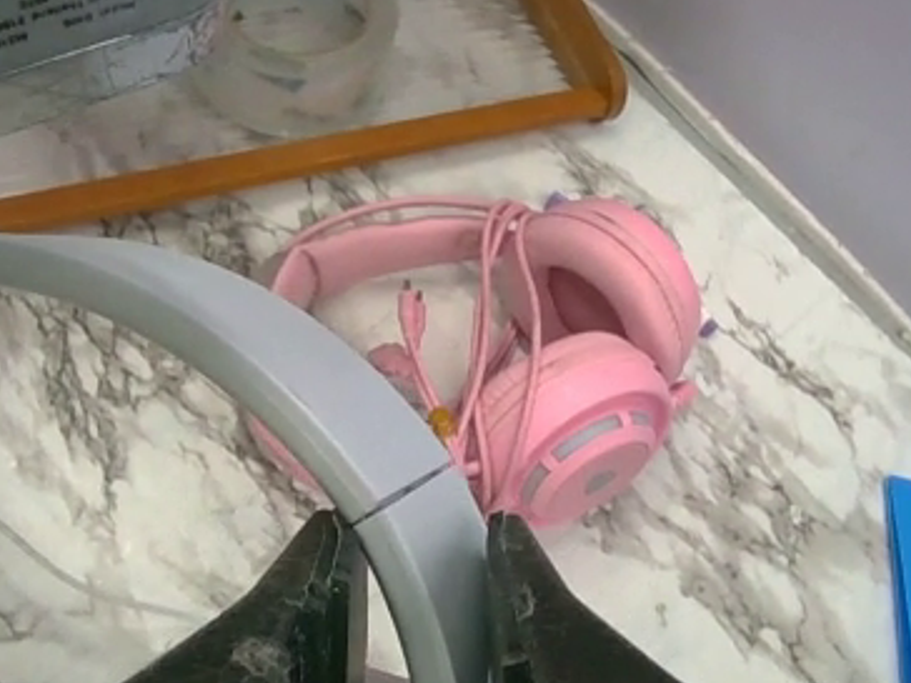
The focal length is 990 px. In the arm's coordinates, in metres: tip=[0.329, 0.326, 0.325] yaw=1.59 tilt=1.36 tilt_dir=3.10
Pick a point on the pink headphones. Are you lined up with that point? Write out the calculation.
Pink headphones: at (554, 431)
Where the gripper would land if lowered straight down: (437, 536)
Error right in the image: about 0.097 m
Error up in the image: about 0.130 m
Image right, in the arm's axes = (cos(yaw), sin(yaw)) = (cos(1.59), sin(1.59)) = (-0.019, 1.000)
Image up, in the arm's axes = (-sin(yaw), cos(yaw)) = (-1.000, -0.019)
Move = error right * image right + error up * image up = 0.097 * (-0.019, 1.000) + 0.130 * (-1.000, -0.019) = (-0.132, 0.095) m
New position = tip + move = (0.329, 0.326) + (-0.132, 0.095) = (0.197, 0.421) m
Length of the move = sqrt((-0.132)^2 + 0.095^2) = 0.163 m
Lined up (within 0.02 m)? 0.163 >= 0.02, so no
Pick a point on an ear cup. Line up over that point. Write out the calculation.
Ear cup: at (604, 411)
Where the gripper would land if lowered straight down: (437, 536)
Error right in the image: about 0.119 m
Error up in the image: about 0.141 m
Image right, in the arm's axes = (cos(yaw), sin(yaw)) = (cos(1.59), sin(1.59)) = (-0.019, 1.000)
Image up, in the arm's axes = (-sin(yaw), cos(yaw)) = (-1.000, -0.019)
Move = error right * image right + error up * image up = 0.119 * (-0.019, 1.000) + 0.141 * (-1.000, -0.019) = (-0.143, 0.116) m
New position = tip + move = (0.329, 0.326) + (-0.143, 0.116) = (0.186, 0.442) m
Length of the move = sqrt((-0.143)^2 + 0.116^2) = 0.184 m
Already lined up (within 0.02 m)? 0.184 >= 0.02, so no
